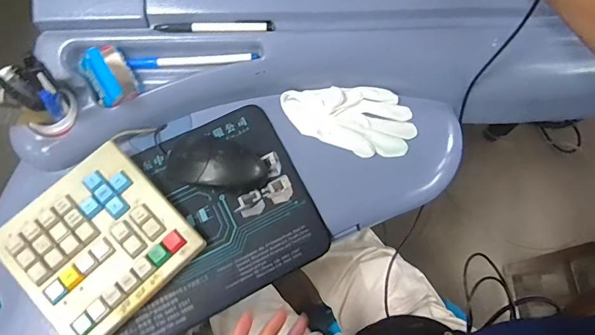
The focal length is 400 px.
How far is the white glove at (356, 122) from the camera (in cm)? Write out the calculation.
Edge pixels: (284, 113), (412, 113)
Real span across the line of sight ≈ 15.4 cm
Span in pixels = 412 − 284 = 128 px
Distance from the camera = focal length × real span / span in pixels = 400 × 15.4 / 128 = 48.1 cm
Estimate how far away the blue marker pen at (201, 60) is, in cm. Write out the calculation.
Edge pixels: (127, 64), (259, 58)
Real span across the line of sight ≈ 15.2 cm
Span in pixels = √((259 − 127)² + (64 − 58)²) = 132 px
Distance from the camera = focal length × real span / span in pixels = 400 × 15.2 / 132 = 46.1 cm
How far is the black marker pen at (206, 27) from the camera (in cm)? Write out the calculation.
Edge pixels: (153, 28), (274, 26)
Real span across the line of sight ≈ 13.7 cm
Span in pixels = √((274 − 153)² + (28 − 26)²) = 121 px
Distance from the camera = focal length × real span / span in pixels = 400 × 13.7 / 121 = 45.3 cm
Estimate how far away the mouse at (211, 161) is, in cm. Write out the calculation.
Edge pixels: (168, 155), (269, 174)
Real span across the line of sight ≈ 11.7 cm
Span in pixels = √((269 − 168)² + (174 − 155)²) = 103 px
Distance from the camera = focal length × real span / span in pixels = 400 × 11.7 / 103 = 45.4 cm
